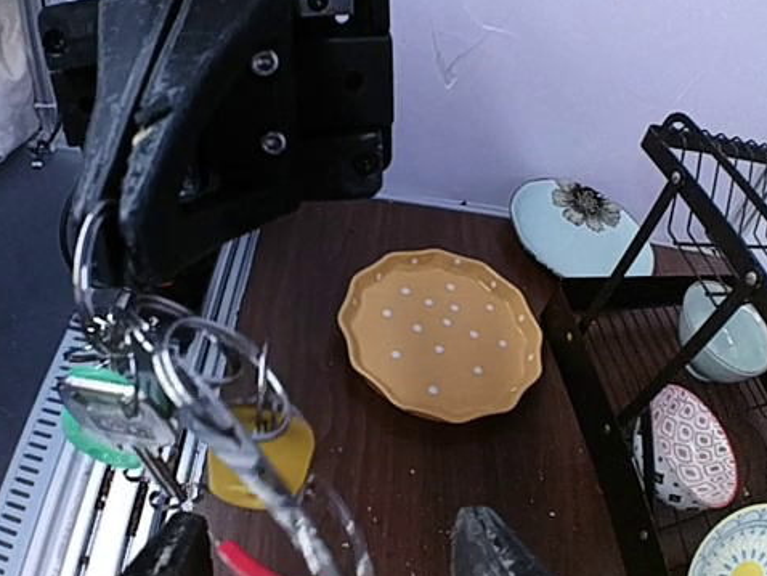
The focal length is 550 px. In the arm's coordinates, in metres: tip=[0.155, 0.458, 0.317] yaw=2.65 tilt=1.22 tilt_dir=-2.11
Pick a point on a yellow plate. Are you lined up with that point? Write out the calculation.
Yellow plate: pixel (442, 334)
Where the gripper would land, going straight down: below the picture
Gap right in the picture: about 0.141 m
Gap up in the picture: about 0.273 m
Picture right, in the arm's axes = (cos(yaw), sin(yaw)) = (cos(2.65), sin(2.65)) = (-0.882, 0.472)
Picture up, in the arm's axes = (-sin(yaw), cos(yaw)) = (-0.472, -0.882)
Move = gap right * picture right + gap up * picture up = 0.141 * (-0.882, 0.472) + 0.273 * (-0.472, -0.882) = (-0.253, -0.174) m
New position = tip + move = (0.155, 0.458) + (-0.253, -0.174) = (-0.098, 0.284) m
Distance to move = sqrt((-0.253)^2 + (-0.174)^2) = 0.307 m
Lined up (within 0.02 m)? 0.307 >= 0.02, so no
